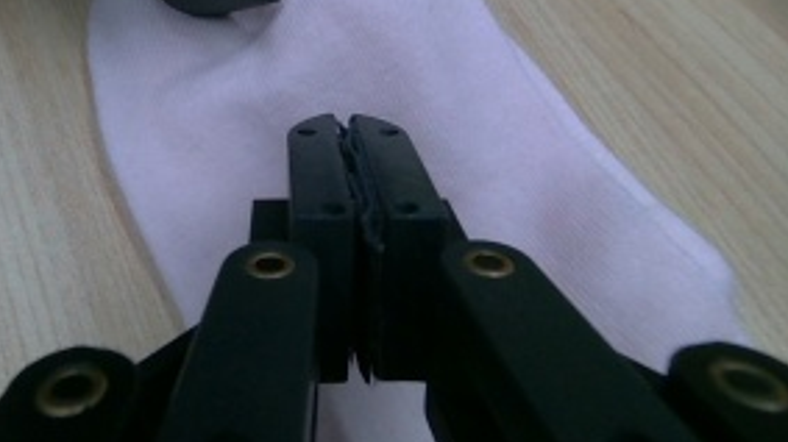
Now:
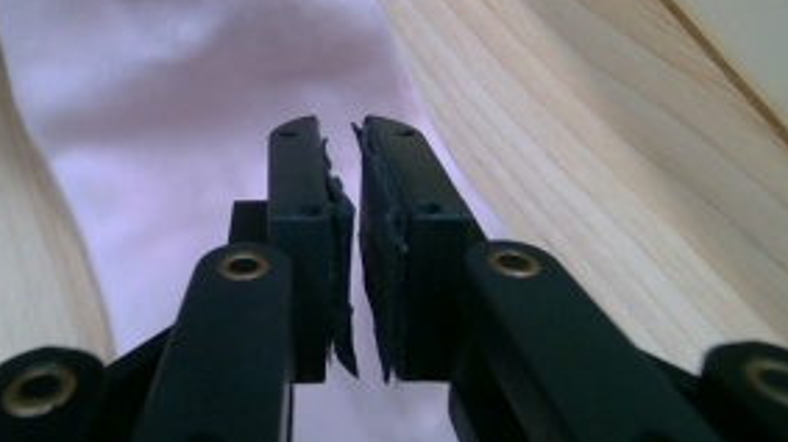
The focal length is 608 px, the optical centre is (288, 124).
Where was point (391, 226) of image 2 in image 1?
on the gripper
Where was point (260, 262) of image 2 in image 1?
on the gripper
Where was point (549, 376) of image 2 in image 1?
on the gripper
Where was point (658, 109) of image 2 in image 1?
out of view
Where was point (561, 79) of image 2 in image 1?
out of view
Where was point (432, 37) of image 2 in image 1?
out of view
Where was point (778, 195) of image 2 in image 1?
out of view
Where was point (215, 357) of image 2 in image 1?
on the gripper
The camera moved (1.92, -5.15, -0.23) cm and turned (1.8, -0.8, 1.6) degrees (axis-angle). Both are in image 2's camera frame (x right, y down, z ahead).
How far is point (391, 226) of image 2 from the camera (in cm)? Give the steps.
Same point in image 1: it moves with the camera, so can't triangulate
Depth by eye ≈ 6.9 cm
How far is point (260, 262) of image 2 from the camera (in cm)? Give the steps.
Same point in image 1: it moves with the camera, so can't triangulate
Depth by eye ≈ 6.0 cm
